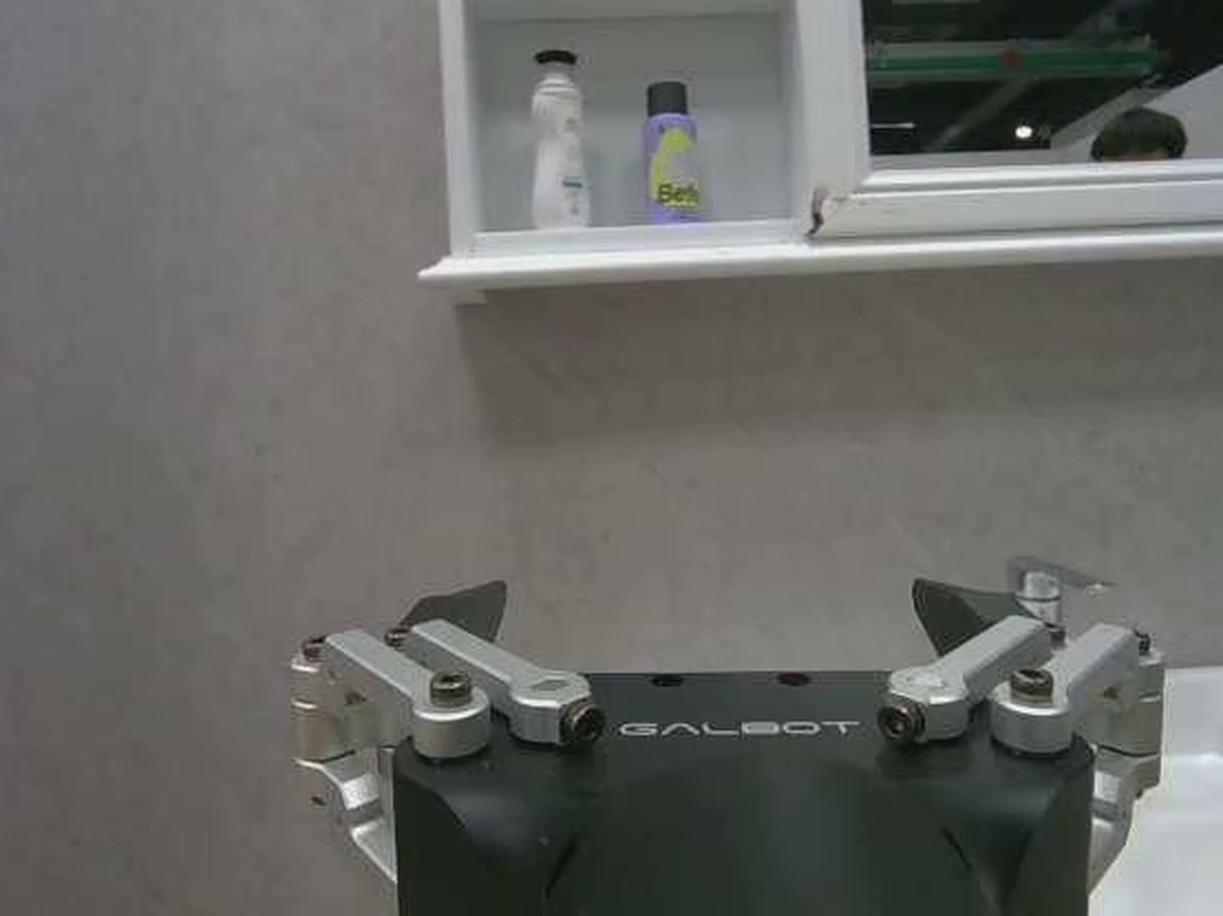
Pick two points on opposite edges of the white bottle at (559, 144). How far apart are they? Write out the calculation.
True size: about 4.6 cm
Endpoints: (557, 49), (561, 225)
Apparent size = sqrt((561 - 557)^2 + (225 - 49)^2) = 176 px
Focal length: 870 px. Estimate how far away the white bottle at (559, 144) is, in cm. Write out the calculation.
Depth = focal length * true size / apparent size = 870 * 4.6 / 176 = 22.7 cm
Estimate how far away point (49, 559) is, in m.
0.243
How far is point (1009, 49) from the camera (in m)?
0.159
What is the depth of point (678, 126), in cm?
22.7
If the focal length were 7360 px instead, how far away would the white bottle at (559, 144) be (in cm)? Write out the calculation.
Depth = focal length * true size / apparent size = 7360 * 4.6 / 176 = 192.4 cm
